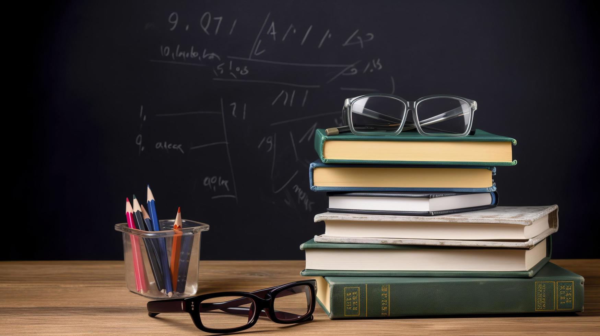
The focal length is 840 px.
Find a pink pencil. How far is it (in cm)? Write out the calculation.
Pixel: (136, 251)
Endpoints: (126, 198), (143, 292)
Size in pixels = √((143 − 126)² + (292 − 198)²) = 96 px
Real size ≈ 10.6 cm
Distance from the camera = focal length × real size / size in pixels = 840 × 10.6 / 96 = 92.8 cm
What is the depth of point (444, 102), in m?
0.908
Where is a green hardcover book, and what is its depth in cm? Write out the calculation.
Pixel: (450, 295)
Endpoints: (317, 299), (581, 291)
Size in pixels = √((581 − 317)² + (299 − 291)²) = 264 px
Real size ≈ 26.5 cm
Distance from the camera = focal length × real size / size in pixels = 840 × 26.5 / 264 = 84.3 cm
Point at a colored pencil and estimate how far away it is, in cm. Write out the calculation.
Pixel: (161, 243)
Endpoints: (149, 185), (172, 296)
Size in pixels = √((172 − 149)² + (296 − 185)²) = 113 px
Real size ≈ 12.2 cm
Distance from the camera = focal length × real size / size in pixels = 840 × 12.2 / 113 = 90.7 cm
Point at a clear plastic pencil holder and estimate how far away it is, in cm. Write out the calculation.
Pixel: (162, 259)
Endpoints: (125, 267), (198, 249)
Size in pixels = √((198 − 125)² + (267 − 249)²) = 75 px
Real size ≈ 8.3 cm
Distance from the camera = focal length × real size / size in pixels = 840 × 8.3 / 75 = 93.0 cm
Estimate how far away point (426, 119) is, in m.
0.907
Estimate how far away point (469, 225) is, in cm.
85.2
